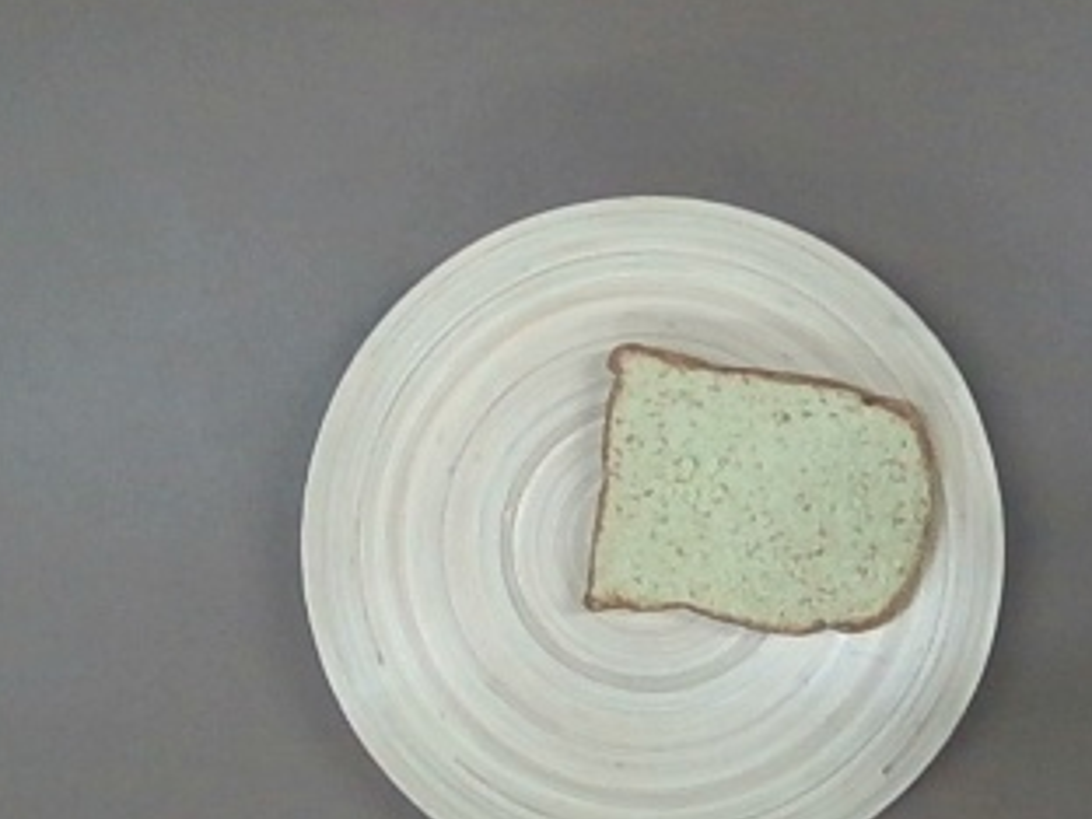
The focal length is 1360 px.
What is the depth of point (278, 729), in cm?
63.8
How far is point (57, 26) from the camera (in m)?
0.612
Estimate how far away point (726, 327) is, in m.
0.592
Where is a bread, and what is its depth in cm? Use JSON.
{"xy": [761, 495], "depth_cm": 58.3}
